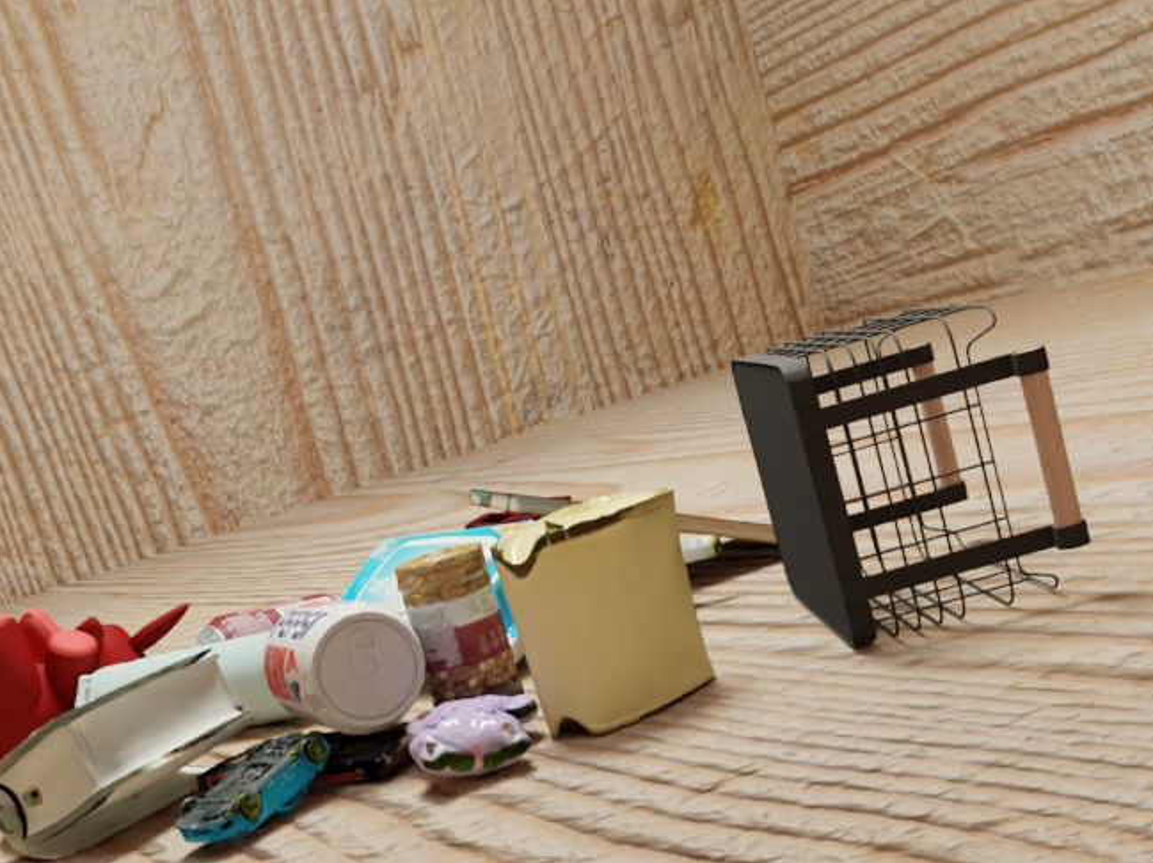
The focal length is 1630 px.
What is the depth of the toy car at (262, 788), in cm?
90.5
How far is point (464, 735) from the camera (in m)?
0.875
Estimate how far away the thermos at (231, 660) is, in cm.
119.4
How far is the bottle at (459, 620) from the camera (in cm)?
98.2
